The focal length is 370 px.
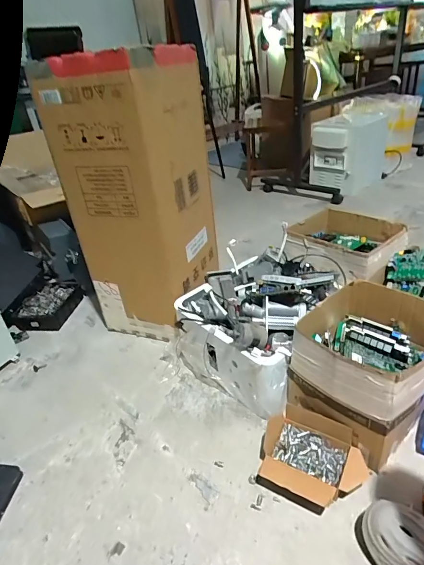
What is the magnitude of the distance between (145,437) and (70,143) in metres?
0.79

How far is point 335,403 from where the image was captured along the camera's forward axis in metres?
0.80

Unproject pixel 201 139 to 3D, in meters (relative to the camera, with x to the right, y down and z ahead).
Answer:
(-0.034, -0.449, 1.153)

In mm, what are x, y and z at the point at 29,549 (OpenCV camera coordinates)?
(-380, 556, 763)

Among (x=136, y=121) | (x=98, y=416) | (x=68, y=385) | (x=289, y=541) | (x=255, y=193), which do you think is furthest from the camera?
(x=255, y=193)

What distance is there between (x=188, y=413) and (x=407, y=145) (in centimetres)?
210.6

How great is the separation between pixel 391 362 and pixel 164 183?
2.362ft

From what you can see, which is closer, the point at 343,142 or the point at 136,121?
the point at 136,121

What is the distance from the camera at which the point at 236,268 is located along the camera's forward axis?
1.23 meters

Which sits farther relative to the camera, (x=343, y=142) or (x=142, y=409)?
(x=343, y=142)

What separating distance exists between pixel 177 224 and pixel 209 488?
702mm

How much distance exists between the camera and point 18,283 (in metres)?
1.58

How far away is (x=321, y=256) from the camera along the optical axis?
1049mm

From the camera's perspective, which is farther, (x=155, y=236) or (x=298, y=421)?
(x=155, y=236)

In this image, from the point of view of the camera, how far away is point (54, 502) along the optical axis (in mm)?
836

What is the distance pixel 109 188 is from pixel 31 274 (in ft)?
2.83

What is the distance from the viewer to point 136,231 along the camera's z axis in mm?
1038

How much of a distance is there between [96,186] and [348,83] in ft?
6.16

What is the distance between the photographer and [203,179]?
1.21m

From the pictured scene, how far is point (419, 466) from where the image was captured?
812 mm

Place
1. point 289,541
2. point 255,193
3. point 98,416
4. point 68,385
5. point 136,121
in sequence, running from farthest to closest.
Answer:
point 255,193
point 68,385
point 98,416
point 136,121
point 289,541

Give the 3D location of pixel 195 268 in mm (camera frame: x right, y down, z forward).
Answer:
(-54, -46, 1227)

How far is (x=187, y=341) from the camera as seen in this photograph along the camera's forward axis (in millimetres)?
1116
